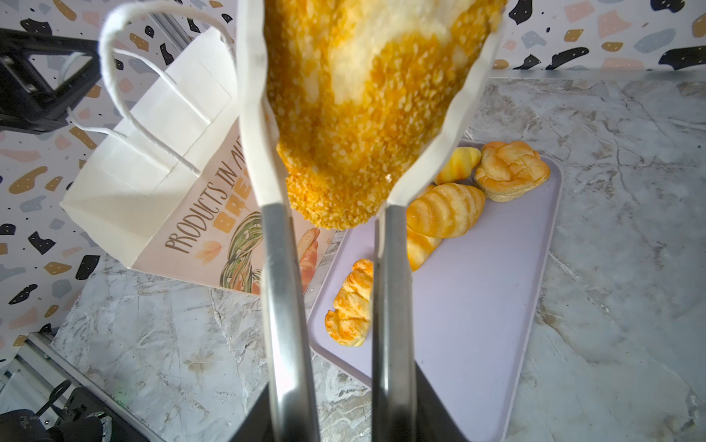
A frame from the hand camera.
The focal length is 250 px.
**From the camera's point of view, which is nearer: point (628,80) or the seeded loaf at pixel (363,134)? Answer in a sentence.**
In the depth comparison of point (628,80) and the seeded loaf at pixel (363,134), the closer one is the seeded loaf at pixel (363,134).

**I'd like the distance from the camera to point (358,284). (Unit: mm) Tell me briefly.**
Point (358,284) is at a depth of 335 millimeters.

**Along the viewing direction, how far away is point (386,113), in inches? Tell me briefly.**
The z-distance from the camera to point (386,113) is 3.2 inches.

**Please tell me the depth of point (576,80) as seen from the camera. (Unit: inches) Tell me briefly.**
In camera coordinates, point (576,80) has a depth of 16.2 inches.

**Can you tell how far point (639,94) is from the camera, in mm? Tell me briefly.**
Point (639,94) has a depth from the camera of 378 millimeters.

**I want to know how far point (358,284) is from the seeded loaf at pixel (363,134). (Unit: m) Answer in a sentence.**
Point (358,284) and the seeded loaf at pixel (363,134) sit about 0.272 meters from each other.

